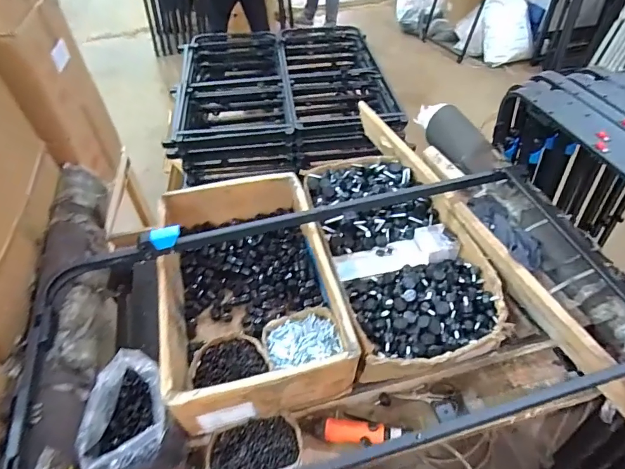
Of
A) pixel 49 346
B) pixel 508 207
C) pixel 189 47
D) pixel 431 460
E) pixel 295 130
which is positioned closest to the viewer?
pixel 49 346

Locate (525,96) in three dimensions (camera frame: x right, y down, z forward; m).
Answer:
(0.480, -0.312, 0.902)

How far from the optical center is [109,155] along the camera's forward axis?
1.273 m

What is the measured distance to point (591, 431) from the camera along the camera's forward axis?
3.677 feet

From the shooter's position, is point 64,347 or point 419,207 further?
point 419,207

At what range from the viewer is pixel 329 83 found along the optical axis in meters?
2.164

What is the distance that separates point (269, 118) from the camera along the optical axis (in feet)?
7.309

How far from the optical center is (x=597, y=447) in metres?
1.093

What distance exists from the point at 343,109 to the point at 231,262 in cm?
172.5

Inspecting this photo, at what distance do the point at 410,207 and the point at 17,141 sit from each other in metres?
0.899

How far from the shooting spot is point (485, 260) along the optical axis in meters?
0.890

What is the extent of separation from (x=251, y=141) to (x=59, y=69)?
0.865 m

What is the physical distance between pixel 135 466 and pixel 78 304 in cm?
31.2

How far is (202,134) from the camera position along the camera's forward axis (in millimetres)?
1668

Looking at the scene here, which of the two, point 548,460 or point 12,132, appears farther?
point 548,460

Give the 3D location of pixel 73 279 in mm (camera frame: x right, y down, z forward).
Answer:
(-478, 91, 801)

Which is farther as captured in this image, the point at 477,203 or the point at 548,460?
the point at 548,460

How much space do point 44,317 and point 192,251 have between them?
0.392 meters

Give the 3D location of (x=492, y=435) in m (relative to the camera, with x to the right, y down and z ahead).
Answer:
(0.612, 0.685, 1.362)

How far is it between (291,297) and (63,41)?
89.1cm

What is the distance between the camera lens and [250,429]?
0.760 metres

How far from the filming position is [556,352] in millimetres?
924

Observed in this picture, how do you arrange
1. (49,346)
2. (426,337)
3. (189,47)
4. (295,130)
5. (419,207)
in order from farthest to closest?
(189,47), (295,130), (419,207), (426,337), (49,346)
